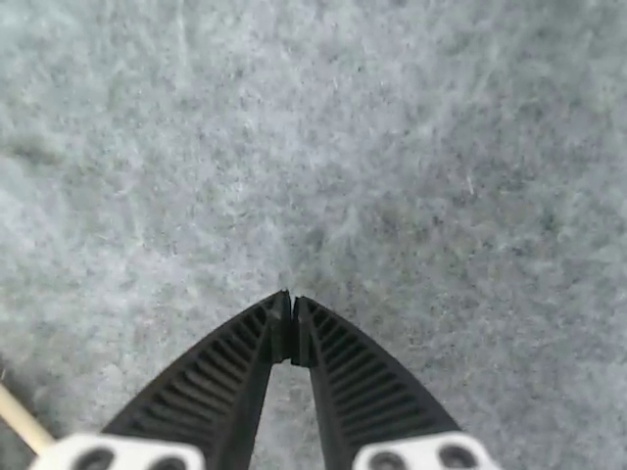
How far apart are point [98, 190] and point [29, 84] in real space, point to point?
about 4 centimeters
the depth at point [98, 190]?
about 13 centimeters
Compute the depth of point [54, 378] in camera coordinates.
about 13 centimeters
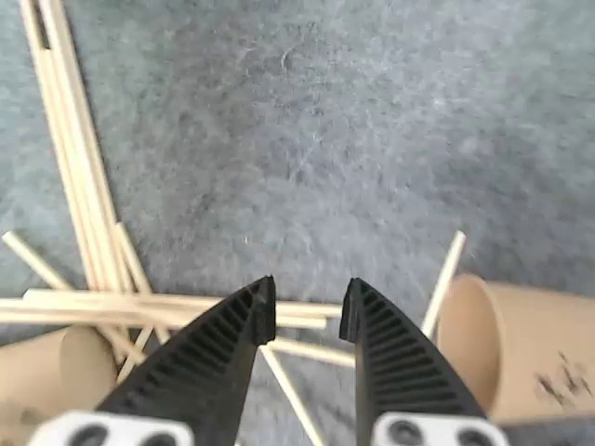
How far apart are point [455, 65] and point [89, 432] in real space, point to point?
about 25 centimeters
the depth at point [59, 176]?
about 26 centimeters
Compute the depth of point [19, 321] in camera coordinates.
about 25 centimeters
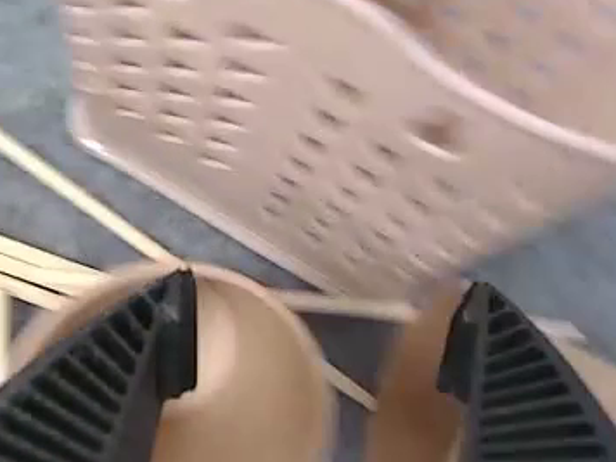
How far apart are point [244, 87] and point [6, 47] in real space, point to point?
about 15 centimeters
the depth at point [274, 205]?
about 25 centimeters
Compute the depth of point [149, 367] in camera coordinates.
about 11 centimeters
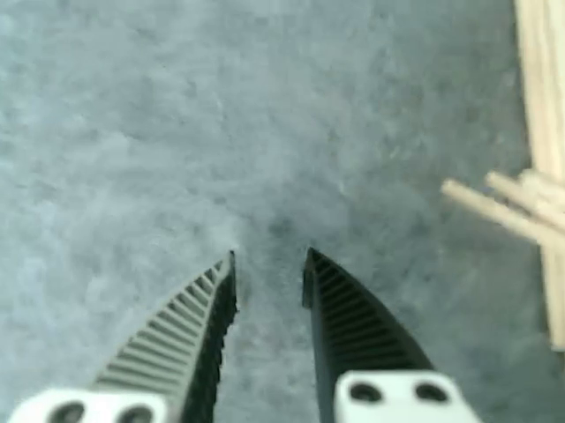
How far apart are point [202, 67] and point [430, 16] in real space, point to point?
about 8 centimeters
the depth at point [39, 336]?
about 15 centimeters
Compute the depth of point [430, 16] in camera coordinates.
about 14 centimeters
